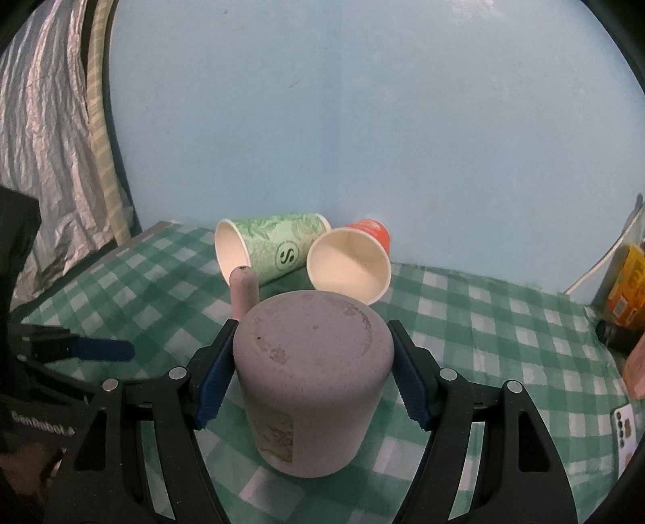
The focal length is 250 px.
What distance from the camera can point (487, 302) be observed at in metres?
0.263

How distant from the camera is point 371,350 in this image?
8.7 cm

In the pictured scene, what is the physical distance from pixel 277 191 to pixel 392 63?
24.0cm

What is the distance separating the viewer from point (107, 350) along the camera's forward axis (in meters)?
0.137

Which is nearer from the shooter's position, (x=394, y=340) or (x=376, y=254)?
(x=394, y=340)

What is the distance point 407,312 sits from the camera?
258mm

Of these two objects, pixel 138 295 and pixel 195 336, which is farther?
pixel 138 295

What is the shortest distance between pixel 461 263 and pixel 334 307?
28.7 cm

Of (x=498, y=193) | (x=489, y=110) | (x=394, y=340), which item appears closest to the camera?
(x=394, y=340)

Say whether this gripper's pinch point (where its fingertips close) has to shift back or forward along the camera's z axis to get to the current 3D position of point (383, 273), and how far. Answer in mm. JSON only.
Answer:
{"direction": "forward", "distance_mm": 111}

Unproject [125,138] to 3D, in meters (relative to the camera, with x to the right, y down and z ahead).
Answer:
(-0.439, -0.290, 0.403)

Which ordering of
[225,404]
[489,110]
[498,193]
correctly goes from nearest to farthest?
[225,404] → [489,110] → [498,193]

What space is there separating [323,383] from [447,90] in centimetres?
31.2

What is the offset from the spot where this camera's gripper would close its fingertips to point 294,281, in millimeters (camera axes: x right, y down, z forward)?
(-23, -13, 174)

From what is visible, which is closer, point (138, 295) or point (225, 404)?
point (225, 404)

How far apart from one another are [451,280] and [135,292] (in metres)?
0.427

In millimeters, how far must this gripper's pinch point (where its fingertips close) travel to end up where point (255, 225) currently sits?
157

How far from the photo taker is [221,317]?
0.803ft

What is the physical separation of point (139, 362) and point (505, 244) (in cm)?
45.9

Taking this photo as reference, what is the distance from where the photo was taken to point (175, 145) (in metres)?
0.369

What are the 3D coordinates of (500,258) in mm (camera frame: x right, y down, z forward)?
(267, -4, 281)

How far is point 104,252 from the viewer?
449mm

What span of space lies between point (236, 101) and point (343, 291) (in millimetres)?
305

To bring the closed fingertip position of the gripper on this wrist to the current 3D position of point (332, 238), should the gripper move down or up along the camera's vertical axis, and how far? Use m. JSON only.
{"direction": "up", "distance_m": 0.061}

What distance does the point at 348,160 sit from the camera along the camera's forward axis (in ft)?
0.973

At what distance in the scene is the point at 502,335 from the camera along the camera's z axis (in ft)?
0.707

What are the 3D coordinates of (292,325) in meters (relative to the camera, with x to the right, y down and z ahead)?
(-0.008, 0.025, 0.096)
